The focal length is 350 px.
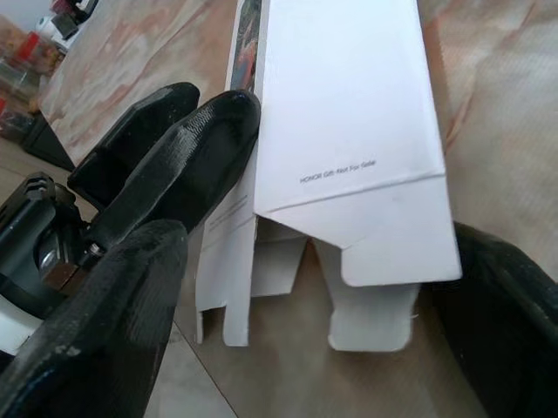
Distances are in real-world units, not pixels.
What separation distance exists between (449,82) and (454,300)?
0.07 m

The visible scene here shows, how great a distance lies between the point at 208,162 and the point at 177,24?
25.4 centimetres

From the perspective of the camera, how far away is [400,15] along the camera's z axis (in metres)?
0.10

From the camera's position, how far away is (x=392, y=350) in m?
0.09

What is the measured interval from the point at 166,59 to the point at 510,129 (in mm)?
268

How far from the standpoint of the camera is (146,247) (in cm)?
7.3

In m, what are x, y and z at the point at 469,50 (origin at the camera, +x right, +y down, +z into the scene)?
(0.064, -0.051, 0.116)

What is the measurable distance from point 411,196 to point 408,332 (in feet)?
0.11

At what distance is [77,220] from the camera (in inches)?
4.79

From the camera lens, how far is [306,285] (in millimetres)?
117

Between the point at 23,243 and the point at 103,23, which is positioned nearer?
the point at 23,243

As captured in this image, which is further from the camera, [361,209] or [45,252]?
[45,252]

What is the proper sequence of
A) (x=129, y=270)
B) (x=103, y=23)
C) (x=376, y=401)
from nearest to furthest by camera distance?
1. (x=129, y=270)
2. (x=376, y=401)
3. (x=103, y=23)

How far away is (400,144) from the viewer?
0.08 meters

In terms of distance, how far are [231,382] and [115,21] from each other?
0.49 metres

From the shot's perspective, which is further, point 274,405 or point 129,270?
point 274,405

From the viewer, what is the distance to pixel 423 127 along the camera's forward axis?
0.08 meters

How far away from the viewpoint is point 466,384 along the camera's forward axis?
79 mm

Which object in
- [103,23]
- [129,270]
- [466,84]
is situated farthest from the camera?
[103,23]

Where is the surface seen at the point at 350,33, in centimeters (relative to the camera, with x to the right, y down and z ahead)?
(2.3, -5.2, 10.7)

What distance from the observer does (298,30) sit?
12.5cm

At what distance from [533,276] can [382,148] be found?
0.04 meters

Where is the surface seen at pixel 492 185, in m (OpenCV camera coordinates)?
(0.059, -0.005, 0.097)
